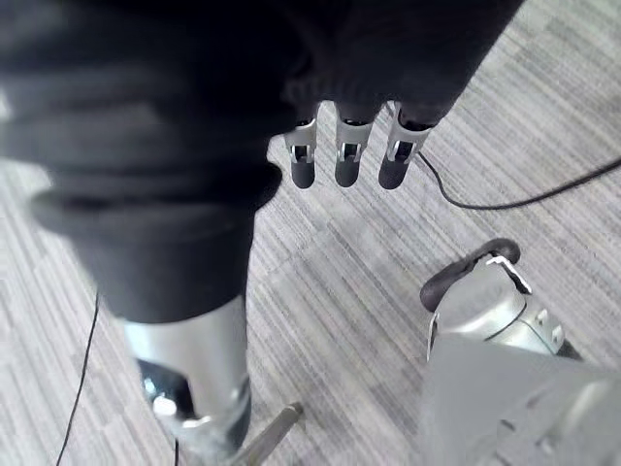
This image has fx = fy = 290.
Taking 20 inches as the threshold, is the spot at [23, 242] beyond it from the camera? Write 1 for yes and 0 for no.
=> 1
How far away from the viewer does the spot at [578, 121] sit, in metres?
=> ~0.492 metres
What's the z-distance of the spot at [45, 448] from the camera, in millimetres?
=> ~833 millimetres
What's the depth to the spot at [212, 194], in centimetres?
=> ~8.8 centimetres
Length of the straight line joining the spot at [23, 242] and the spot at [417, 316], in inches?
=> ~44.1 inches
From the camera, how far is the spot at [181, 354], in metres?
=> ~0.127 metres
